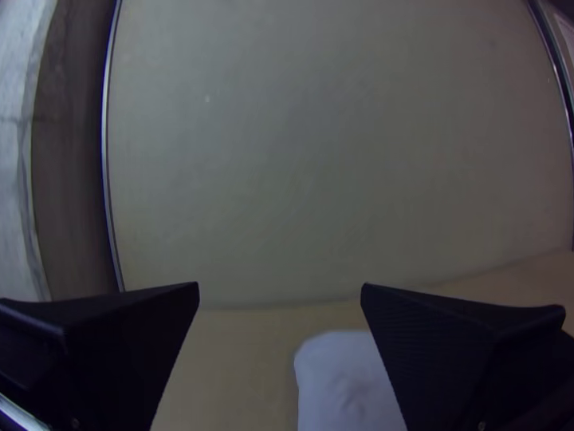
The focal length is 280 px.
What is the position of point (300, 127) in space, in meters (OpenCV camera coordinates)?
(0.028, -0.187, 0.564)

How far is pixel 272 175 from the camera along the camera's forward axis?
1.877 feet

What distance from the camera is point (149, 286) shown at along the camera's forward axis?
1.933 feet

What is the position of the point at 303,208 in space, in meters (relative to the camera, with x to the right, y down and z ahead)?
(0.034, -0.014, 0.581)

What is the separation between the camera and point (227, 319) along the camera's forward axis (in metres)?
0.53

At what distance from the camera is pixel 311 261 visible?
59.2 centimetres

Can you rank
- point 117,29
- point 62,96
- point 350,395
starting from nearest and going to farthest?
point 350,395 < point 62,96 < point 117,29

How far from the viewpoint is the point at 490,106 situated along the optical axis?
1.831 ft

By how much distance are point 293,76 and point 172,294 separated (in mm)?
579

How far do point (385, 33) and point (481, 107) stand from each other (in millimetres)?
318

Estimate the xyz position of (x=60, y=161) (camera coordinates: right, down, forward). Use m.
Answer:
(-0.484, -0.118, 0.433)

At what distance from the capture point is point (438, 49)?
1.794ft

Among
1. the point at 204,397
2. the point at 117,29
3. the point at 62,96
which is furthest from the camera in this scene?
the point at 117,29

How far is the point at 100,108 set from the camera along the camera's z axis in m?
0.55

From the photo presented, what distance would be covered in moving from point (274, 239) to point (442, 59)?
0.63m

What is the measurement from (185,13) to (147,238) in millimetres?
563

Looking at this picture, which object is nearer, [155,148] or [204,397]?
[204,397]

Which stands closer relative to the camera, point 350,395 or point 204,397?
point 350,395

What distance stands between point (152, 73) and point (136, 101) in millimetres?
78

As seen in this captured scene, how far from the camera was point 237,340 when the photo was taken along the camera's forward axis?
448mm

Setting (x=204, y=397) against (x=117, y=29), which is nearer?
(x=204, y=397)

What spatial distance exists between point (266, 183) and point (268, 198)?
32 millimetres

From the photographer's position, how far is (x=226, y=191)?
0.57 m
